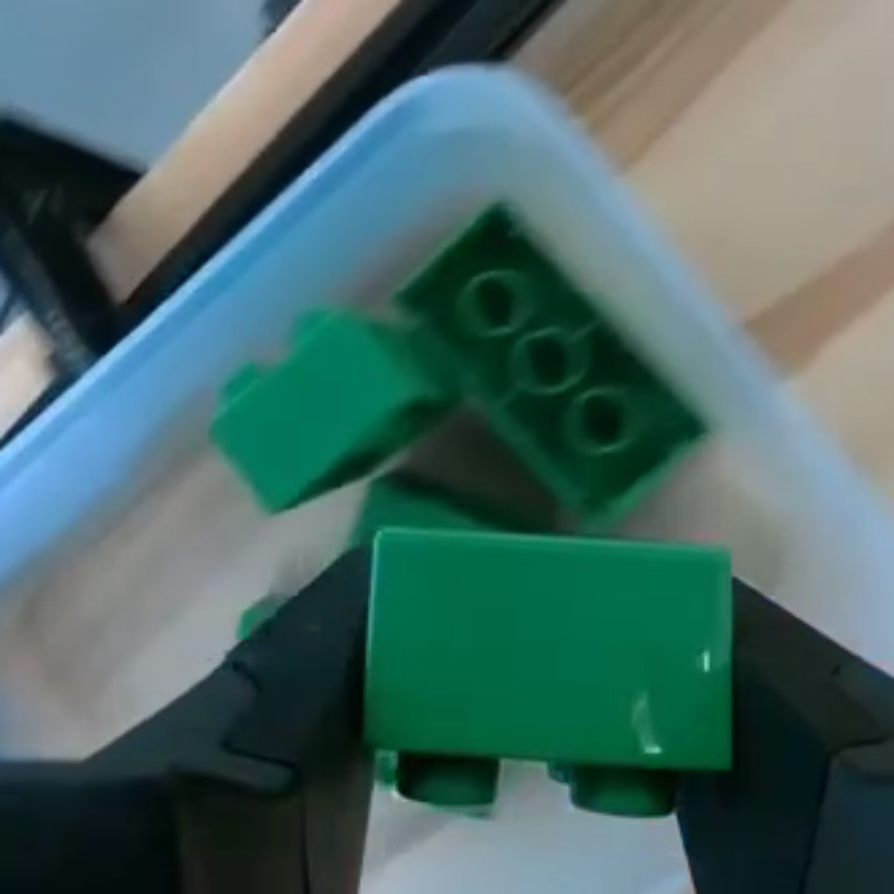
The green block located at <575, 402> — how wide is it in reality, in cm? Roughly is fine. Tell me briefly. Maybe 3 centimeters.
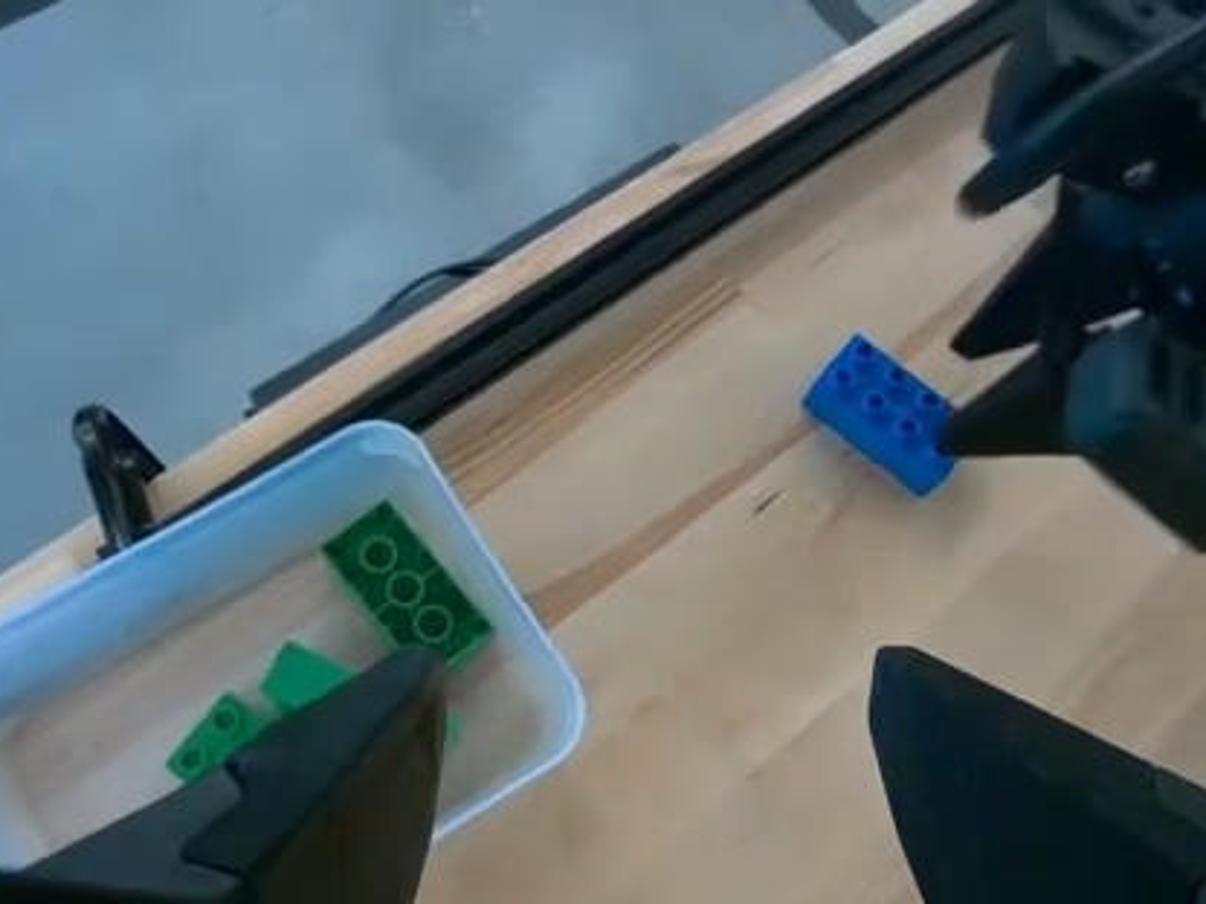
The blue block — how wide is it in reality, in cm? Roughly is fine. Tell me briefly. Maybe 4 centimeters.
